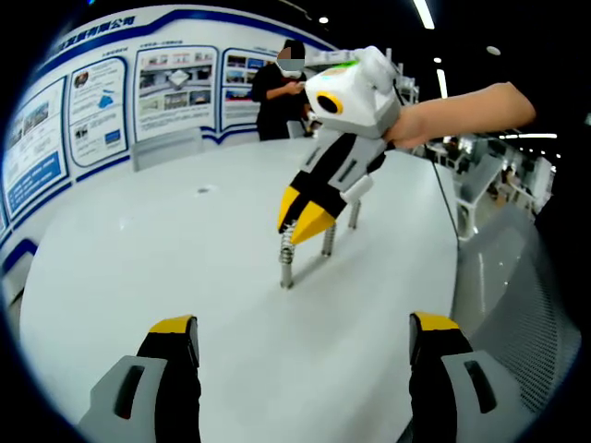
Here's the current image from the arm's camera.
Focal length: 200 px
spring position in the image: 286,247
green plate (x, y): Can't see any green plate.
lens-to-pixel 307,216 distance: 18.1 centimeters.
